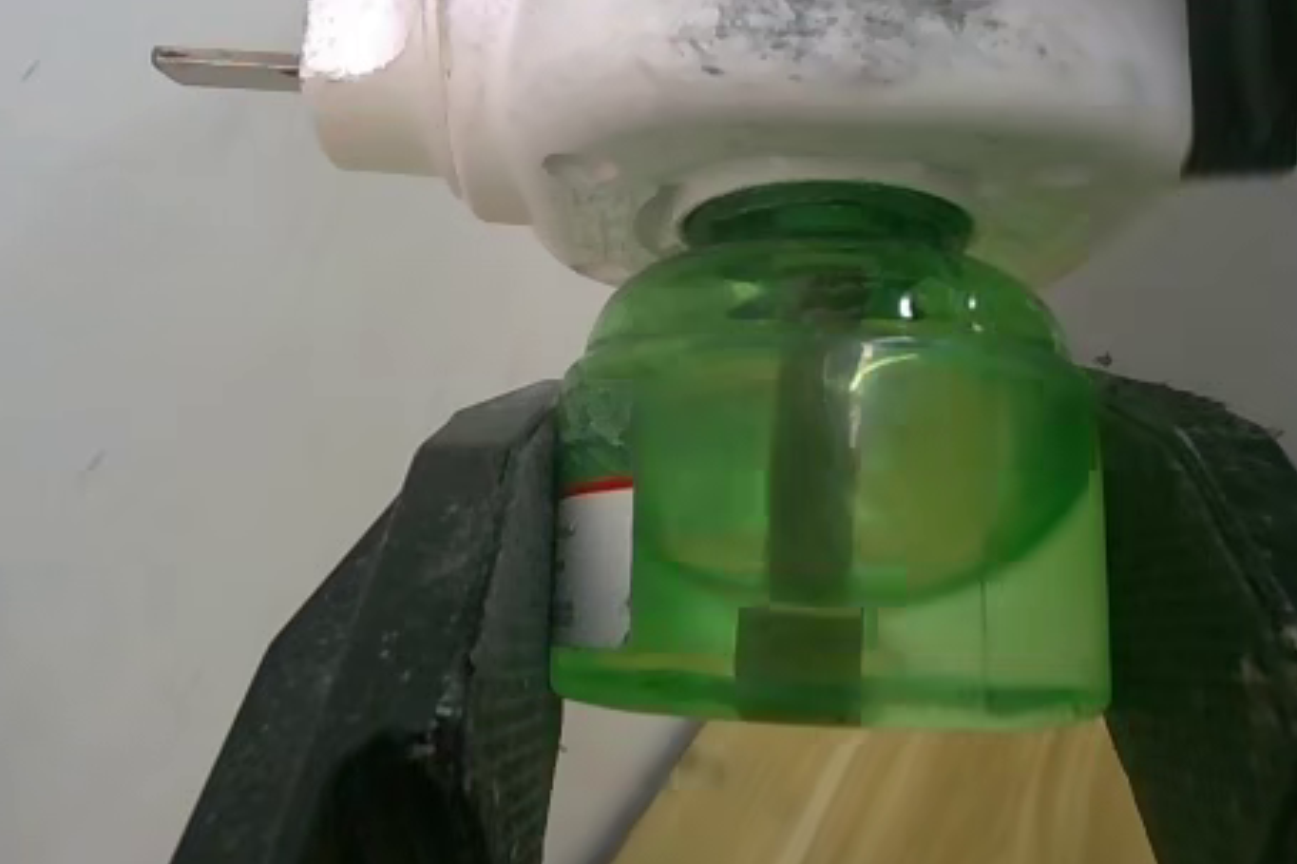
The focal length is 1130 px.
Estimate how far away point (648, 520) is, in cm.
7.6
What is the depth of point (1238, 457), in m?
0.07
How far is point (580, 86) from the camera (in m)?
0.07
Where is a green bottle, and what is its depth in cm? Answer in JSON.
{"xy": [833, 511], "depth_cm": 7.2}
